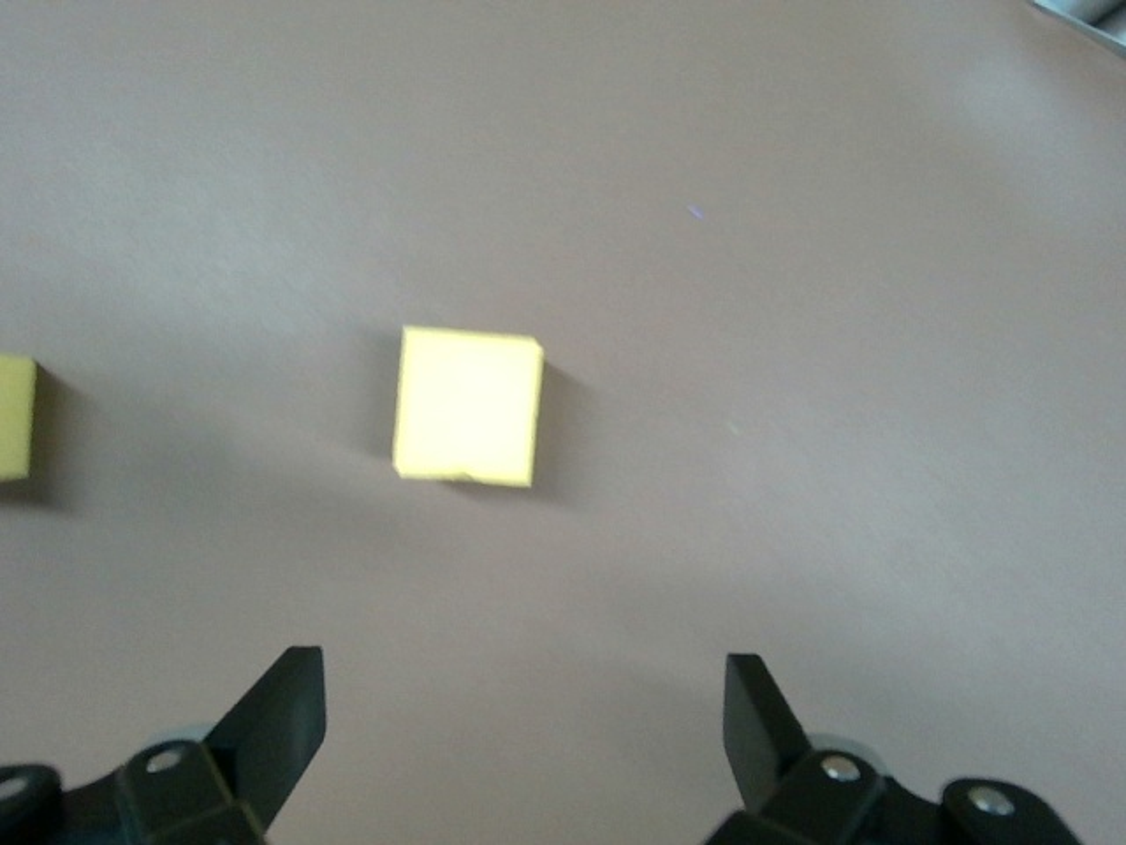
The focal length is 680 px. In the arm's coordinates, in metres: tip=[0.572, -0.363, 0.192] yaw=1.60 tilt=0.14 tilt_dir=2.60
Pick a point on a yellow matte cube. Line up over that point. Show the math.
Yellow matte cube: pixel (467, 382)
Going straight down, the gripper lands at: (523, 559)
Offset right in the image ≈ -0.022 m
Offset up in the image ≈ 0.088 m
Image right, in the arm's axes = (cos(yaw), sin(yaw)) = (cos(1.60), sin(1.60)) = (-0.029, 1.000)
Image up, in the arm's axes = (-sin(yaw), cos(yaw)) = (-1.000, -0.029)
Move = offset right × image right + offset up × image up = -0.022 × (-0.029, 1.000) + 0.088 × (-1.000, -0.029) = (-0.087, -0.025) m
Target = tip + move = (0.572, -0.363) + (-0.087, -0.025) = (0.485, -0.388) m
Distance to move = √((-0.087)² + (-0.025)²) = 0.091 m
Lined up before the move (within 0.02 m)? 0.091 ≥ 0.02, so no
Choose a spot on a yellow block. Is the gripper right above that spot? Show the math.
Yellow block: pixel (18, 370)
Going straight down, the gripper lands at: (523, 559)
Offset right in the image ≈ -0.247 m
Offset up in the image ≈ 0.102 m
Image right, in the arm's axes = (cos(yaw), sin(yaw)) = (cos(1.60), sin(1.60)) = (-0.029, 1.000)
Image up, in the arm's axes = (-sin(yaw), cos(yaw)) = (-1.000, -0.029)
Move = offset right × image right + offset up × image up = -0.247 × (-0.029, 1.000) + 0.102 × (-1.000, -0.029) = (-0.095, -0.250) m
Target = tip + move = (0.572, -0.363) + (-0.095, -0.250) = (0.477, -0.613) m
Distance to move = √((-0.095)² + (-0.250)²) = 0.267 m
Lined up (within 0.02 m)? 0.267 ≥ 0.02, so no
